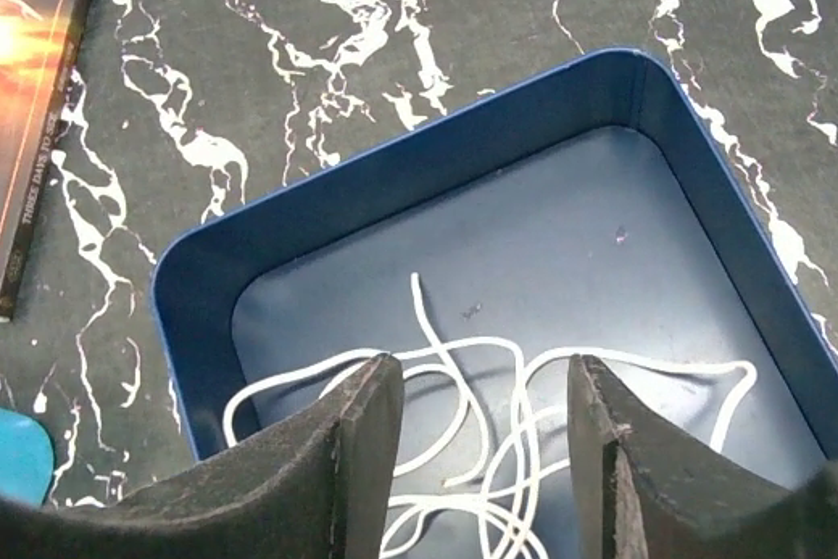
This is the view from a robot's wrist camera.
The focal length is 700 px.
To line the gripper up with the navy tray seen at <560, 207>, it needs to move 2.6 cm right.
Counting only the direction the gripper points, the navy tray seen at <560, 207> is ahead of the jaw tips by 11.7 cm.
